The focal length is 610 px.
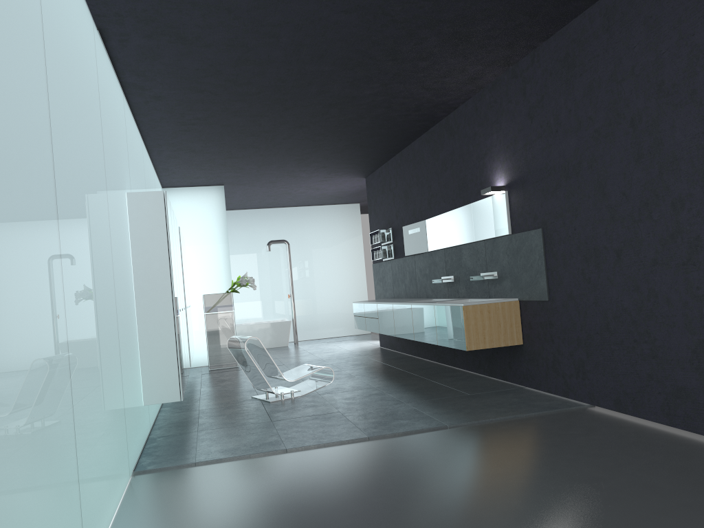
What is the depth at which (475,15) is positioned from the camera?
221 inches

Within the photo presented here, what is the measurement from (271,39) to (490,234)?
12.2 feet

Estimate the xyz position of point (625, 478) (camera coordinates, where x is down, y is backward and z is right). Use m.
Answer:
(1.33, -4.02, 1.80)

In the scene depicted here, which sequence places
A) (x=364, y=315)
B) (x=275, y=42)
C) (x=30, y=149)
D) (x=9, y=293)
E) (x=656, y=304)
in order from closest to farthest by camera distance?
(x=9, y=293), (x=30, y=149), (x=656, y=304), (x=275, y=42), (x=364, y=315)

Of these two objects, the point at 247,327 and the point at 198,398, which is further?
the point at 247,327

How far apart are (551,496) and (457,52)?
15.2 ft

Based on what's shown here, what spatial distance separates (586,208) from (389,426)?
2869 mm

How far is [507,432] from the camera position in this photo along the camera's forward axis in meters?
5.46

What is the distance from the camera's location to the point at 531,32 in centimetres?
613

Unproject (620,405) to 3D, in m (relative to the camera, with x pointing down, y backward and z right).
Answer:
(1.20, -5.68, 2.50)

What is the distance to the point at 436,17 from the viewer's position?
5.59 m

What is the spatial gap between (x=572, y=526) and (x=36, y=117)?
349 cm

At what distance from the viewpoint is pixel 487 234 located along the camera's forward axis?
26.1 ft

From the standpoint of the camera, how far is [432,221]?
983 centimetres

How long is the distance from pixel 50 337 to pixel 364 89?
548cm

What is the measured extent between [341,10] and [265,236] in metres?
11.9

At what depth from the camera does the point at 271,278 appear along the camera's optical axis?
16917mm

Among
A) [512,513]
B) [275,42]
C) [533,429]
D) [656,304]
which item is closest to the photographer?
[512,513]

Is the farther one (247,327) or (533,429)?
(247,327)

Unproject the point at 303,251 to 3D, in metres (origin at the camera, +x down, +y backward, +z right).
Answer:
(-0.71, -17.15, -1.36)

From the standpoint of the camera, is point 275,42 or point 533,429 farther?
point 275,42

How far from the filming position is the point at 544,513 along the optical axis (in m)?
3.56

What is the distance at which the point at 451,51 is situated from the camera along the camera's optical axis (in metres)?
6.47
